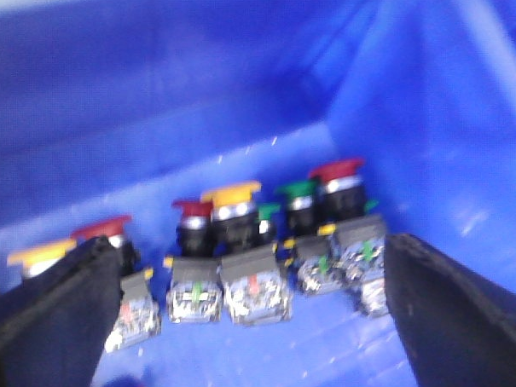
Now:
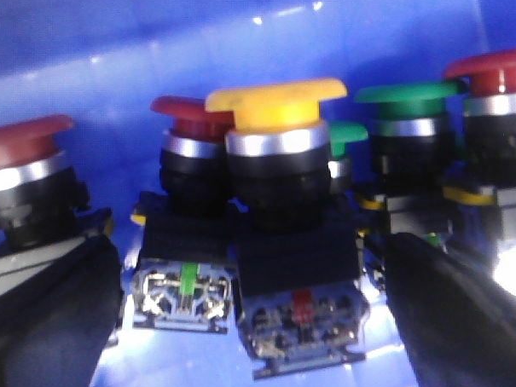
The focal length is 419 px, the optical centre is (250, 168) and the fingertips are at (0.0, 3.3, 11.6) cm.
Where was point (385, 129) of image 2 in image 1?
[289, 206]
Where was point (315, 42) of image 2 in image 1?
[248, 167]
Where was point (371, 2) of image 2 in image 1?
[276, 146]
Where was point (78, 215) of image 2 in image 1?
[136, 266]
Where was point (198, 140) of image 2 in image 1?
[196, 218]
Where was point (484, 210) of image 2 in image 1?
[334, 235]
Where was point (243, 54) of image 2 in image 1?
[214, 175]
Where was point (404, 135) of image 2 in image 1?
[298, 209]
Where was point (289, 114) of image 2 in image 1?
[239, 196]
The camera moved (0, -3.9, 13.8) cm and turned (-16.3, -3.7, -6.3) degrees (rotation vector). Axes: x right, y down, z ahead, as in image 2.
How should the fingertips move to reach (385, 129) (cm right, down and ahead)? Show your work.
Match in image 1: (289, 206)
Lens distortion: small
Corrected for the turn = (289, 206) rotated by (16.3, 3.7, 6.3) degrees = (320, 91)
Shift in x = 320 - 385 = -65 px
Pixels from centre = 320 - 250 = 70 px
Depth = (focal length * move right - pixels from centre * move ahead) / shift = (419 * 0 - 70 * 13.8) / (-65) = (0 - 966) / (-65) = -966 / (-65) = 14.9 cm
Right of the camera = (x - centre x) * depth / focal length = (385 - 250) * 14.9 / 419 = 4.8 cm
Down from the camera = (y - centre y) * depth / focal length = (129 - 168) * 14.9 / 419 = -1.4 cm
Offset = (right, down, depth) - fingertips = (4.8, -1.4, 14.9) - (0.0, 3.3, 11.6) = (4.8, -4.7, 3.3) cm
Is that point where the fingertips would close? no
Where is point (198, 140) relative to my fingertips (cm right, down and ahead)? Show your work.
Match in image 1: (196, 218)
Lens distortion: small
Corrected for the turn = (196, 218) rotated by (16.3, 3.7, 6.3) degrees = (225, 93)
Shift in y = 93 - 140 = -47 px
Pixels from centre = 93 - 168 = -75 px
Depth = (focal length * move down - pixels from centre * move ahead) / shift = (419 * (-3.9) - (-75) * 13.8) / (-47) = (-1634.1 - (-1035)) / (-47) = -599.1 / (-47) = 12.7 cm
Right of the camera = (x - centre x) * depth / focal length = (198 - 250) * 12.7 / 419 = -1.6 cm
Down from the camera = (y - centre y) * depth / focal length = (140 - 168) * 12.7 / 419 = -0.8 cm
Offset = (right, down, depth) - fingertips = (-1.6, -0.8, 12.7) - (0.0, 3.3, 11.6) = (-1.6, -4.1, 1.1) cm
Is that point where the fingertips would close? no
